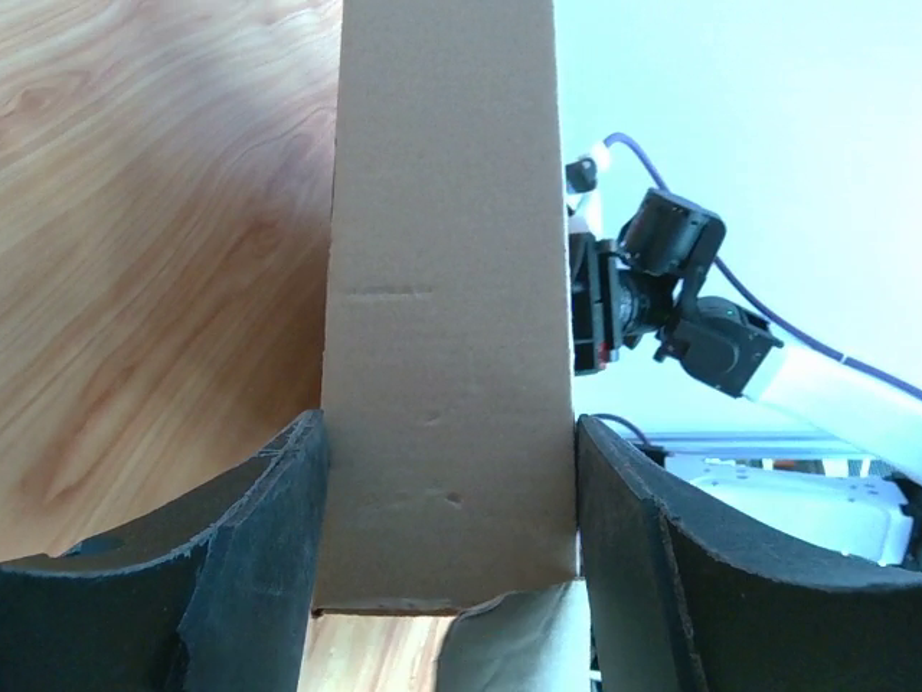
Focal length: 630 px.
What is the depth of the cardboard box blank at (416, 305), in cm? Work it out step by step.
True size ~ 5.4 cm
Edge pixels: (327, 305), (566, 305)
Size in pixels = 566 - 327 = 239 px
Depth = focal length * true size / size in pixels = 630 * 5.4 / 239 = 14.2 cm
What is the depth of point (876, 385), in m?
0.496
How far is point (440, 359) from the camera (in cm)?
13.6
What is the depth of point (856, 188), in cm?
66.3
